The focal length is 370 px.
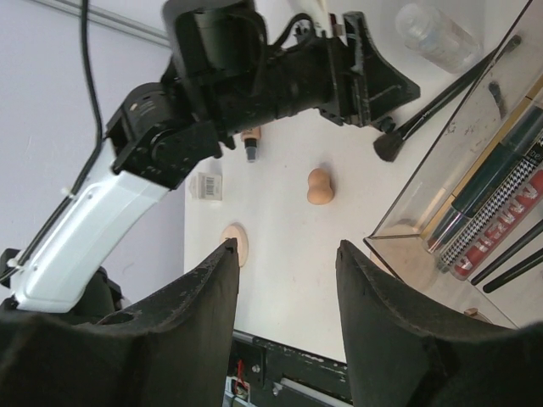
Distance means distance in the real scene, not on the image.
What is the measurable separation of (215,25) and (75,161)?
0.718 metres

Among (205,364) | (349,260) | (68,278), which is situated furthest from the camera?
(68,278)

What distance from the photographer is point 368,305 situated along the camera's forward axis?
88 millimetres

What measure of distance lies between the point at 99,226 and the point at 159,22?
784 mm

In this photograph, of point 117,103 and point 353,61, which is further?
point 117,103

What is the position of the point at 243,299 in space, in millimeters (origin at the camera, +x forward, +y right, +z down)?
(713, -54, 186)

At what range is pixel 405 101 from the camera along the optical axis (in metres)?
0.372

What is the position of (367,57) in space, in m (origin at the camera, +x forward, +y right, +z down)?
(0.329, 0.088, -0.134)

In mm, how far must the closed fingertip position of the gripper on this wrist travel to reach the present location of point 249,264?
563

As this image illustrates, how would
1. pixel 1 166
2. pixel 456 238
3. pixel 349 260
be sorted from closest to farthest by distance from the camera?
pixel 349 260
pixel 456 238
pixel 1 166

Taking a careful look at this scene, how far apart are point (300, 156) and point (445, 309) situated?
532 mm

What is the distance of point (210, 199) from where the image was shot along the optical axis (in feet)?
2.583

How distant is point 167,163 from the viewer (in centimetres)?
30.4

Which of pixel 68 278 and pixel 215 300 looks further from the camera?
pixel 68 278

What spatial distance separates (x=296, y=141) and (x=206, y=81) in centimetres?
33.5

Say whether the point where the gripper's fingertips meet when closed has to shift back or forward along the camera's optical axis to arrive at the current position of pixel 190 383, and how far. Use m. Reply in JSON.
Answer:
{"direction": "back", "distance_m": 0.074}

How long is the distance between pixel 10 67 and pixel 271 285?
71.6 centimetres

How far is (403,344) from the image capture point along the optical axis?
0.201ft

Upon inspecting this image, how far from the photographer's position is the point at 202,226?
0.863 meters

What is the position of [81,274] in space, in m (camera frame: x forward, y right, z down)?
(0.364, -0.184, 0.069)

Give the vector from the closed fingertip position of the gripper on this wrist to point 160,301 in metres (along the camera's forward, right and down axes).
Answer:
(-0.062, -0.033, 0.006)

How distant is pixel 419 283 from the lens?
0.756ft

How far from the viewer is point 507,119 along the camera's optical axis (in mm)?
213

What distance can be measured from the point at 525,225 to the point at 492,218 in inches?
0.70

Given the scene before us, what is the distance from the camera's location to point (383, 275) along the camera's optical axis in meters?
0.102

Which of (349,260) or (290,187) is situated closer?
(349,260)

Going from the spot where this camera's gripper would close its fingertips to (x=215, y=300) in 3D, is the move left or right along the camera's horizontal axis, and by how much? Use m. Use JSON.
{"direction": "left", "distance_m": 0.022}
